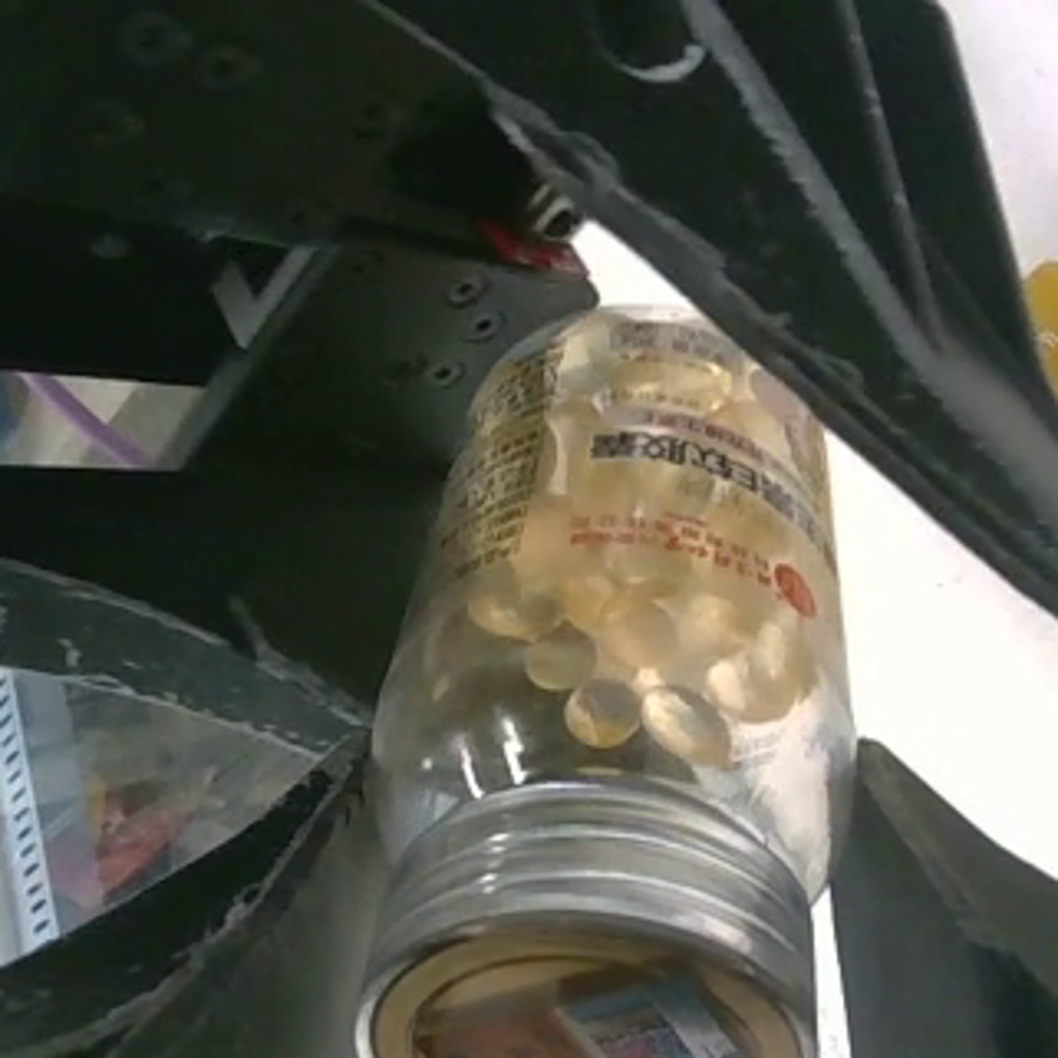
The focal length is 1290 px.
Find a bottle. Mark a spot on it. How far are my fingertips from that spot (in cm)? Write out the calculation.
Where the fingertips would meet: at (618, 761), depth ~ 14.9 cm
Bottle: at (614, 713), depth ~ 11.5 cm
Forward = object depth - fingertip depth = 11.5 - 14.9 = -3.4 cm
Right of the fingertips ~ 0.0 cm
Down from the fingertips ~ -0.8 cm
Distance = sqrt(forward**2 + right**2 + down**2) = sqrt((-3.4)**2 + 0.0**2 + (-0.8)**2) = 3.5 cm
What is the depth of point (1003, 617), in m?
0.302
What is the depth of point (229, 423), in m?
0.163
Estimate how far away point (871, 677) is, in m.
0.326
